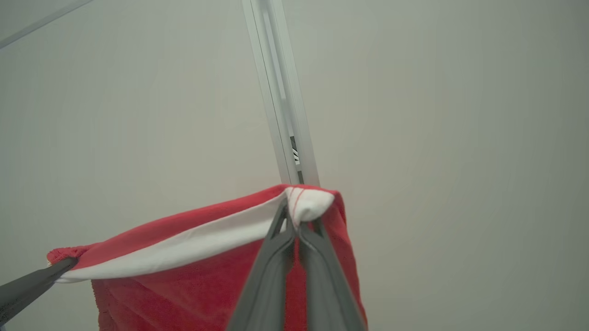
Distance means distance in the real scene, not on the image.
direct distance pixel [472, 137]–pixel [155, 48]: 0.653m.
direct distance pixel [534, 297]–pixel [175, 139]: 0.765m.
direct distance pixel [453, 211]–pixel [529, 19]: 0.340m.
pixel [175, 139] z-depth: 0.502m.
